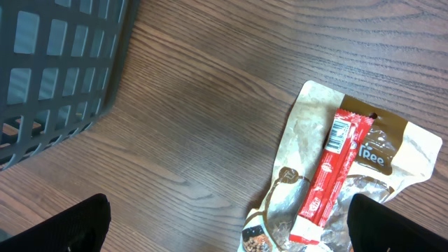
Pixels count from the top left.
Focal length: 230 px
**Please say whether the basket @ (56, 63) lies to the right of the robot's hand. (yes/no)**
No.

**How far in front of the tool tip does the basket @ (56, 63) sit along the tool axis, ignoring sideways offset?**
105 mm.

